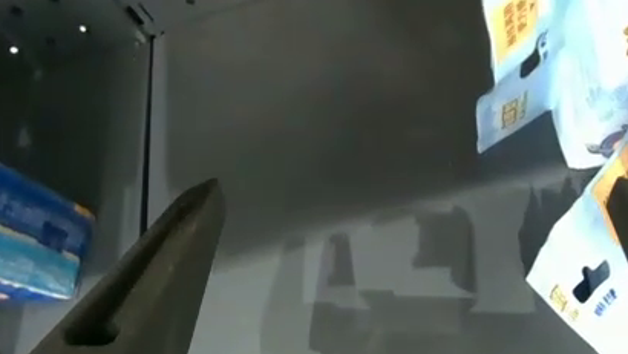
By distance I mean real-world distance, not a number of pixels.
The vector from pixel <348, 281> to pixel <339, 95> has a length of eleven centimetres.
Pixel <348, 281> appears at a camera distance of twenty-three centimetres.
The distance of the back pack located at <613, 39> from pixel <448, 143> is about eleven centimetres.
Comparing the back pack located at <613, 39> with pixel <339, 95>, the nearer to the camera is the back pack located at <613, 39>.
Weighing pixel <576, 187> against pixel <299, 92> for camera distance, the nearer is pixel <576, 187>.
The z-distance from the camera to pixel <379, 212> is twenty-four centimetres.
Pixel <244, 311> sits twenty-four centimetres from the camera.
